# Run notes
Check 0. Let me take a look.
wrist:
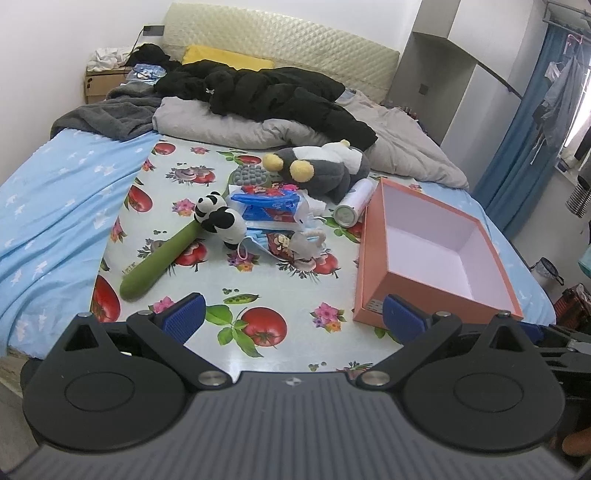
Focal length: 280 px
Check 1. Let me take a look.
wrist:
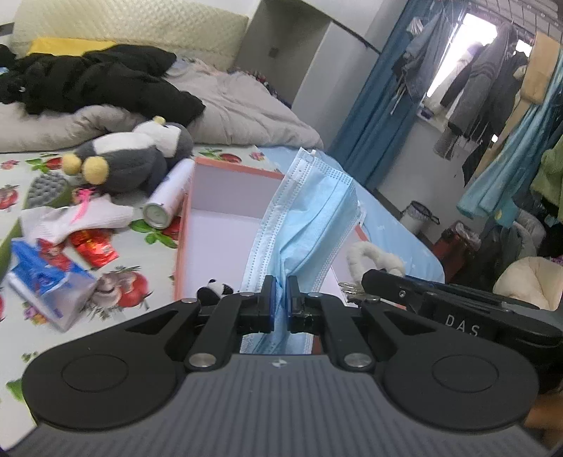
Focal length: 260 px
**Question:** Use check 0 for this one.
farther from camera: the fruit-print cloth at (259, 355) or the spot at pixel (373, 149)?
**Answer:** The spot at pixel (373, 149).

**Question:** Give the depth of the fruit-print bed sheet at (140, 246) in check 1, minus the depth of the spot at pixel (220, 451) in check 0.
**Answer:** 37.7 centimetres.

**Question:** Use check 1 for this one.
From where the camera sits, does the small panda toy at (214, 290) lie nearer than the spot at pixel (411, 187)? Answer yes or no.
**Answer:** Yes.

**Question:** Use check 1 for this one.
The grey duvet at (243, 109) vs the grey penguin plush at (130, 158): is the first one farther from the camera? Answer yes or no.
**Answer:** Yes.

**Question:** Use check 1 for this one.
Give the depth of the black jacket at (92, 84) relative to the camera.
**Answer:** 51.4 centimetres.

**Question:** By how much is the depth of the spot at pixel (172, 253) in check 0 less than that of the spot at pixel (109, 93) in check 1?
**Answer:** 9.5 centimetres.

